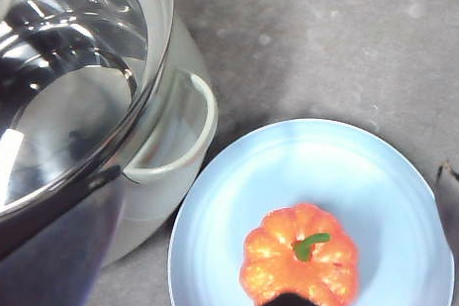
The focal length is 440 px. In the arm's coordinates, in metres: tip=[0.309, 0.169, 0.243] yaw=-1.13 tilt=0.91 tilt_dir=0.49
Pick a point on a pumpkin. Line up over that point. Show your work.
Pumpkin: pixel (299, 263)
Where the gripper would land: (295, 271)
Error right in the image ≈ 0.002 m
Error up in the image ≈ 0.005 m
Image right, in the arm's axes = (cos(yaw), sin(yaw)) = (cos(-1.13), sin(-1.13)) = (0.427, -0.904)
Image up, in the arm's axes = (-sin(yaw), cos(yaw)) = (0.904, 0.427)
Move = error right · image right + error up · image up = 0.002 · (0.427, -0.904) + 0.005 · (0.904, 0.427) = (0.005, 0.000) m
New position = tip + move = (0.309, 0.169) + (0.005, 0.000) = (0.314, 0.169) m
Distance to move = √(0.005² + 0.000²) = 0.005 m
Lined up before the move (within 0.02 m)? 0.005 < 0.02, so yes
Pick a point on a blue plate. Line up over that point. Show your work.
Blue plate: pixel (393, 202)
Where the gripper would land: (295, 271)
Error right in the image ≈ 0.074 m
Error up in the image ≈ 0.057 m
Image right, in the arm's axes = (cos(yaw), sin(yaw)) = (cos(-1.13), sin(-1.13)) = (0.427, -0.904)
Image up, in the arm's axes = (-sin(yaw), cos(yaw)) = (0.904, 0.427)
Move = error right · image right + error up · image up = 0.074 · (0.427, -0.904) + 0.057 · (0.904, 0.427) = (0.083, -0.043) m
New position = tip + move = (0.309, 0.169) + (0.083, -0.043) = (0.392, 0.126) m
Distance to move = √(0.083² + (-0.043)²) = 0.093 m
Lined up before the move (within 0.02 m)? 0.093 ≥ 0.02, so no
